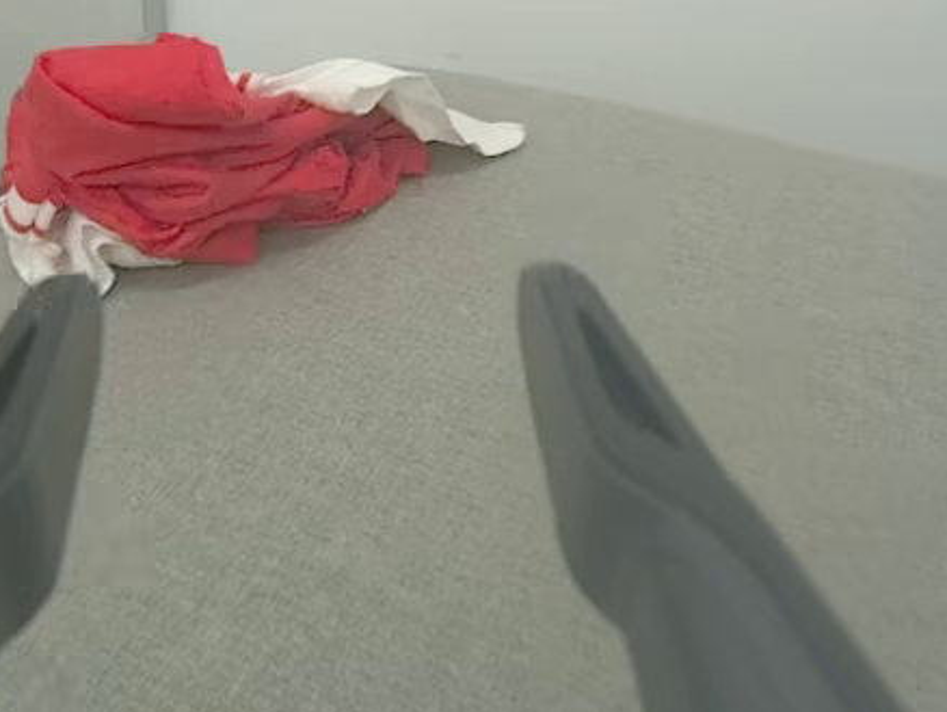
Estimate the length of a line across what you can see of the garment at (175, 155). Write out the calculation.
Real size: about 18.9 cm
Edge pixels: (1, 179), (466, 116)
Apparent size = sqrt((466 - 1)^2 + (179 - 116)^2) = 469 px
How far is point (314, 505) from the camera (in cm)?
29.0
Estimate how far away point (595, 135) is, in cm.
50.5
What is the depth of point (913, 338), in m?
0.358
